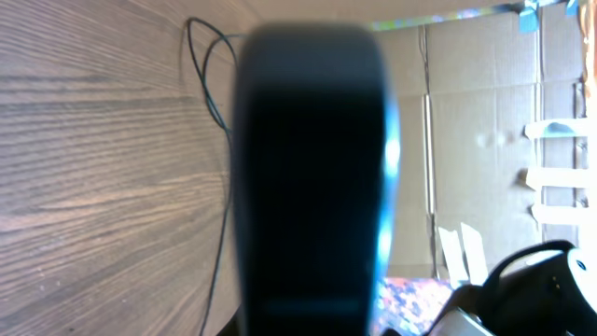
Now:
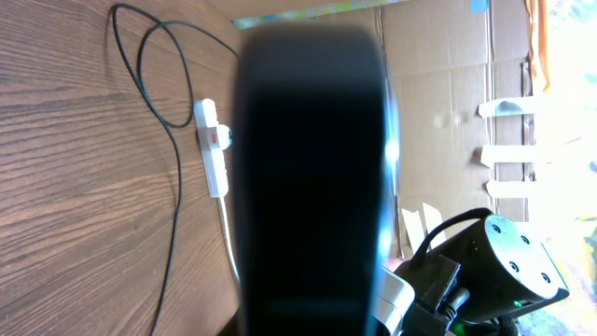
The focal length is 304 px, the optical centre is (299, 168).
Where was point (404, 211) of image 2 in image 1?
[441, 230]
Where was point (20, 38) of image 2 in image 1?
[121, 45]
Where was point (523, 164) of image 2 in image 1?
[574, 189]
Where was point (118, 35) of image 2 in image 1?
[191, 45]
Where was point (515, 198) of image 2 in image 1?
[565, 224]
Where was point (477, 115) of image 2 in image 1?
[523, 135]
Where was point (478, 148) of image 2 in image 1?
[524, 170]
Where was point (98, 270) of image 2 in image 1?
[161, 254]
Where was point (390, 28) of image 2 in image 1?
[434, 46]
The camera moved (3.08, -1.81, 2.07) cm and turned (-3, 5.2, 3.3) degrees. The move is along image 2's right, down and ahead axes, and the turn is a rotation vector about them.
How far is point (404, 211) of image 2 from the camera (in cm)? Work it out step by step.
Same point in image 1: (441, 230)
Lens distortion: small
Corrected for the turn = (441, 230) rotated by (3, -5.2, -3.3) degrees = (410, 205)
Disparity in x = 410 − 404 = 6 px, too small to triangulate
Depth by eye ≈ 99.5 cm
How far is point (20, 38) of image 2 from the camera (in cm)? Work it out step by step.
Same point in image 1: (121, 45)
Lens distortion: small
Corrected for the turn = (121, 45) rotated by (3, -5.2, -3.3) degrees = (69, 30)
Disparity in x = 69 − 20 = 49 px
Pixels from centre = 69 − 299 = -230 px
Depth = (focal length × move right − pixels from centre × move ahead) ÷ disparity = (304 × 3.08 − (-230) × 2.07) ÷ 49 = (936.32 − (-476.1)) ÷ 49 = 1412.42 ÷ 49 = 28.8 cm
